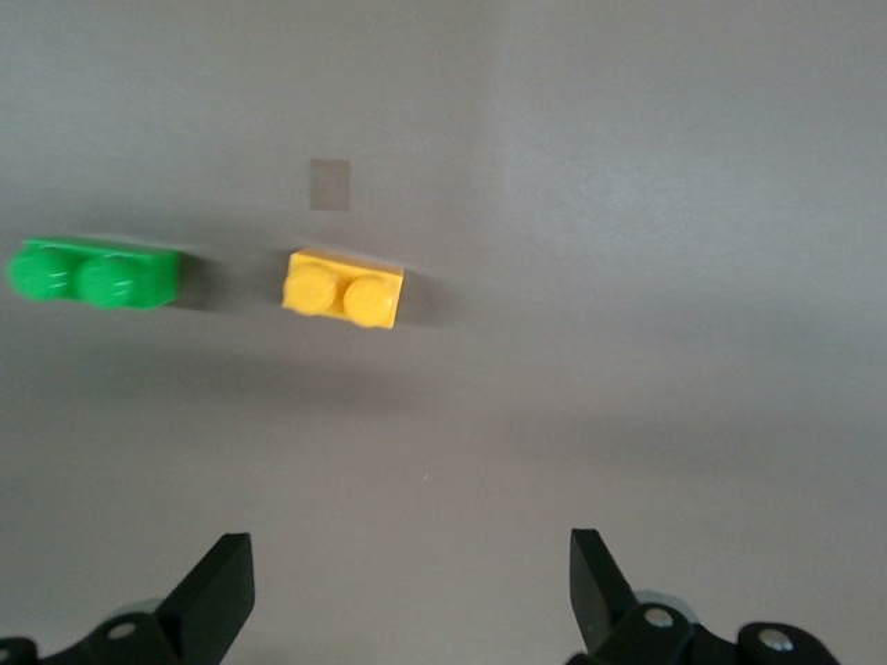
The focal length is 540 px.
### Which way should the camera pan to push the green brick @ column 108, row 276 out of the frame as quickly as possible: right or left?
right

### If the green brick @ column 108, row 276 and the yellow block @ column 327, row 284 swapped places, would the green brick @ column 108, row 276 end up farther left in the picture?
no

